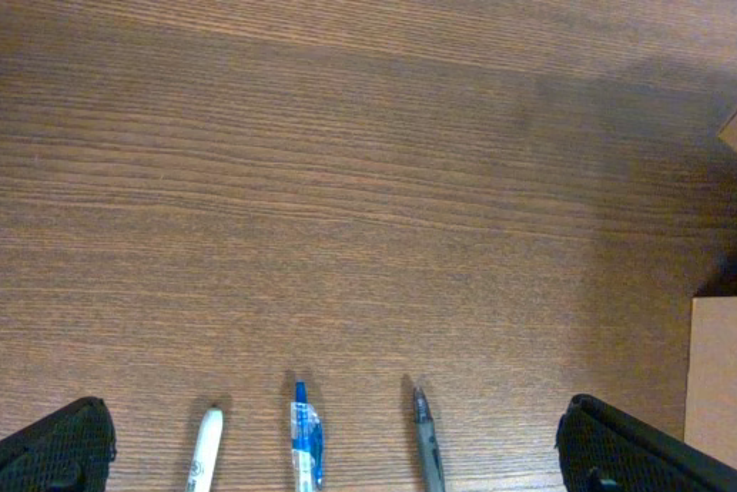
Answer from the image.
The left/right displacement of the white marker relative to the tool tip is 6.6 cm left.
In the photo, the blue pen is found to the left of the gripper.
In the end effector's frame, the white marker's up/down displacement from the approach line is 10.5 cm down.
